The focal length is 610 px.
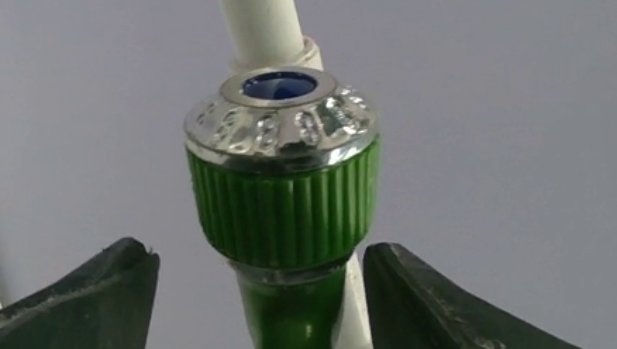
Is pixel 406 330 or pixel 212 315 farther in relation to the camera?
pixel 212 315

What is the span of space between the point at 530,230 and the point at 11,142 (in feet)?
1.885

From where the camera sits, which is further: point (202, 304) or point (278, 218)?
point (202, 304)

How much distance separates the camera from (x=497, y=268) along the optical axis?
26.38 inches

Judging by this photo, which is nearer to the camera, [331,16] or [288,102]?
[288,102]

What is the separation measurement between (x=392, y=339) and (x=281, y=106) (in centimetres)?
4.5

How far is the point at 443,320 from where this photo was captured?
3.47 inches

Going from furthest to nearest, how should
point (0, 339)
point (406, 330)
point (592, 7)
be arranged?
point (592, 7) > point (406, 330) > point (0, 339)

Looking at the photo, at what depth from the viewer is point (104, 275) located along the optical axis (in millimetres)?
103

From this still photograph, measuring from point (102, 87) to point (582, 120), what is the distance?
0.511 m

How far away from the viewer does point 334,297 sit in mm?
124

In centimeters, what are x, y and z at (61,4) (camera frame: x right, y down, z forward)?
(-26.9, -18.5, 64.1)

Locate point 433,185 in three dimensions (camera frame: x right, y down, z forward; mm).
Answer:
(132, 11, 659)

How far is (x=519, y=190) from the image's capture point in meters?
0.659

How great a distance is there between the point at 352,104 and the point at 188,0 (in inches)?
22.46

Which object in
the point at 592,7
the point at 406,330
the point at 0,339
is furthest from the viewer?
the point at 592,7

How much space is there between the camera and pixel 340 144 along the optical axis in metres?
0.107

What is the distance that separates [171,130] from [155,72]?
0.065 m

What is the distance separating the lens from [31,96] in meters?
0.651

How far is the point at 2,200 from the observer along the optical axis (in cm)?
66.4

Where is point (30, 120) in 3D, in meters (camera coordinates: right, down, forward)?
(-0.309, -0.060, 0.654)

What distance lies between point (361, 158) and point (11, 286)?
2.218 feet

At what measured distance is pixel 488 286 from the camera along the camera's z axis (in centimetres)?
67.2
